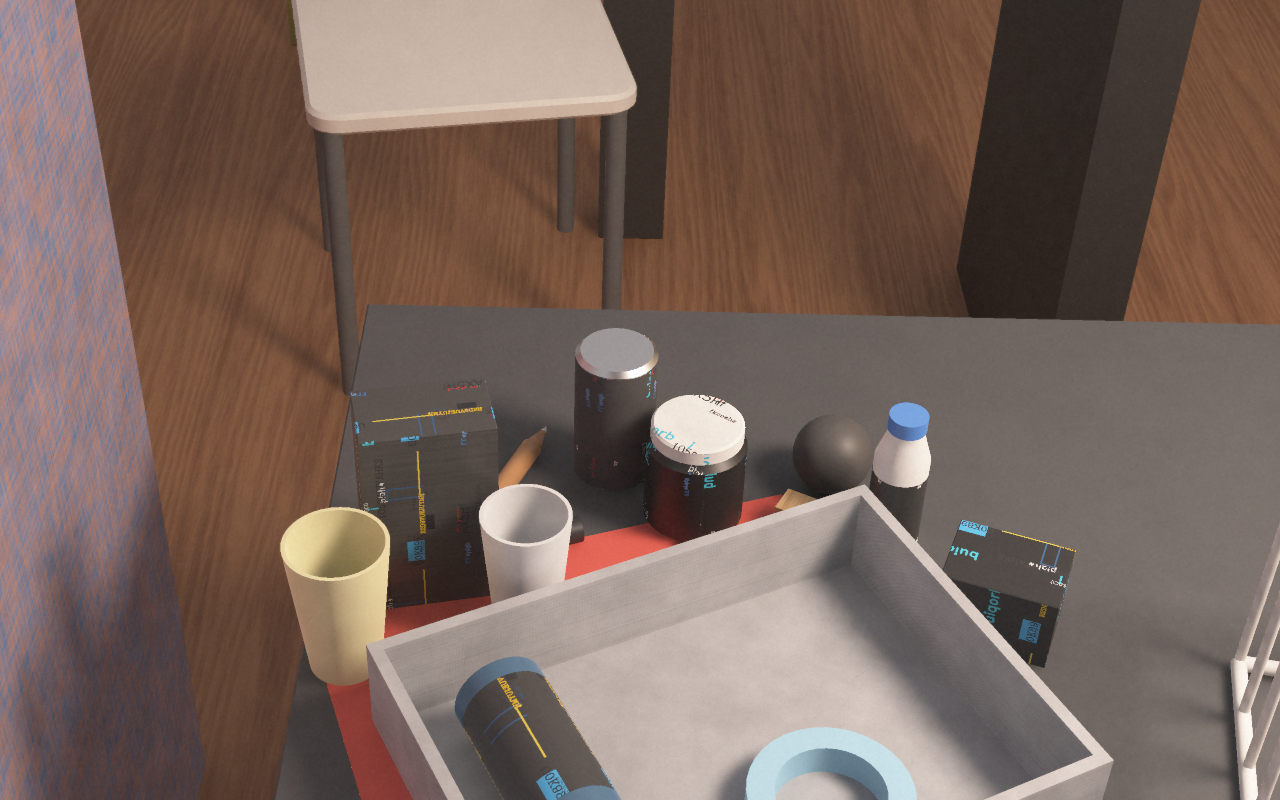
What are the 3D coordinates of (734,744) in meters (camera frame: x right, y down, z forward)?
(0.066, 0.240, 1.268)

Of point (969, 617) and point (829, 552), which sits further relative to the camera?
point (829, 552)

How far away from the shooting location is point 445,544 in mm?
1337

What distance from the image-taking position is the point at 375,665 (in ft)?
4.008

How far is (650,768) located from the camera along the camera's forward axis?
1248 millimetres

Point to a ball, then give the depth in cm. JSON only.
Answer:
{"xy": [832, 454], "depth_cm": 144.4}

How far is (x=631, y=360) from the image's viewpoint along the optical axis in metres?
1.417

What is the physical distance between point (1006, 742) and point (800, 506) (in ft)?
0.747

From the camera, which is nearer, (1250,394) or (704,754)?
(704,754)

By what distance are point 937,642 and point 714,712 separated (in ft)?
0.568

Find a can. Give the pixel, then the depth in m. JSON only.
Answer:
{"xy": [613, 407], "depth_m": 1.422}

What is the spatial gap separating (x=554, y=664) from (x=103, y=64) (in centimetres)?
241.0

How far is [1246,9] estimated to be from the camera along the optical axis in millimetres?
3733

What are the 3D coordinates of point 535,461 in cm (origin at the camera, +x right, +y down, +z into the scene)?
(-8.7, 5.1, 150.7)

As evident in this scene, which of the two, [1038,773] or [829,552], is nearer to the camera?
[1038,773]

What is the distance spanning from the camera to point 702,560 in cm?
133.0

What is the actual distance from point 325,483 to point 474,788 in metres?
1.291

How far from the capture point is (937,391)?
1.600 metres

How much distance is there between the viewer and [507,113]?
7.829 feet
